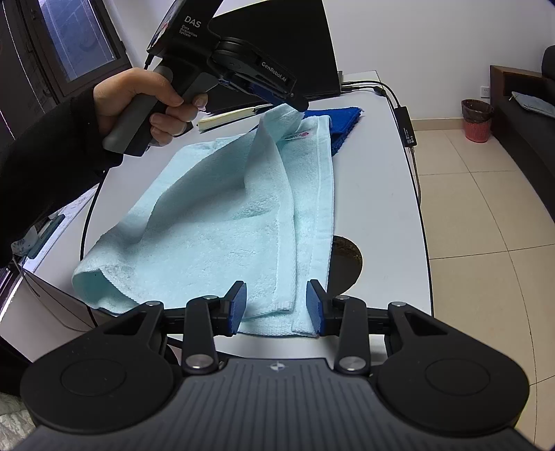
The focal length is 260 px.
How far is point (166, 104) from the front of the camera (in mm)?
207

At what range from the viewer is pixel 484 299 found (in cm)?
73.5

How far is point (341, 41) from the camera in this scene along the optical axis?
4.492ft

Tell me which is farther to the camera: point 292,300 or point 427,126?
point 427,126

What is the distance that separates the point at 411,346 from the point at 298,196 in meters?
0.20

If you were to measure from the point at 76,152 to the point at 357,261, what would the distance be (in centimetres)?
26.1

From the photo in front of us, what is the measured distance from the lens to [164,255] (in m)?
0.24

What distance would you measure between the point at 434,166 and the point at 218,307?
1.65 m

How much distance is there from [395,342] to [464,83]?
2098 millimetres

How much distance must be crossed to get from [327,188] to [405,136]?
34.3 cm

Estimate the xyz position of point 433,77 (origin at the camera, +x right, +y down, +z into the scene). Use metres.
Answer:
(1.117, -1.042, 1.355)

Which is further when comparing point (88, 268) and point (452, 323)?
point (452, 323)

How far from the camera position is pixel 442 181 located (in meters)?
1.25

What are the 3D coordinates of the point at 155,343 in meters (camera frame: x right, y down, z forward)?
(-0.037, 0.037, 0.068)

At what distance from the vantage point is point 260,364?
56 mm

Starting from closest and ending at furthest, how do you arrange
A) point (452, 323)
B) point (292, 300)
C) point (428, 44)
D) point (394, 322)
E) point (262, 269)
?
1. point (394, 322)
2. point (292, 300)
3. point (262, 269)
4. point (452, 323)
5. point (428, 44)

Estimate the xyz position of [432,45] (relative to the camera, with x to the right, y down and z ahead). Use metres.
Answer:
(1.060, -1.212, 1.184)

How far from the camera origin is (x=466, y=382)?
40 millimetres

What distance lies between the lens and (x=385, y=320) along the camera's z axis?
0.09 m

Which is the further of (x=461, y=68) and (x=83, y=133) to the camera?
(x=461, y=68)

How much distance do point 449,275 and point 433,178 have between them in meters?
0.66

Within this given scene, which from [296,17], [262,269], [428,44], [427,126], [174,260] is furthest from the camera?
[427,126]

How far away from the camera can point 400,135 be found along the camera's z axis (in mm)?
292
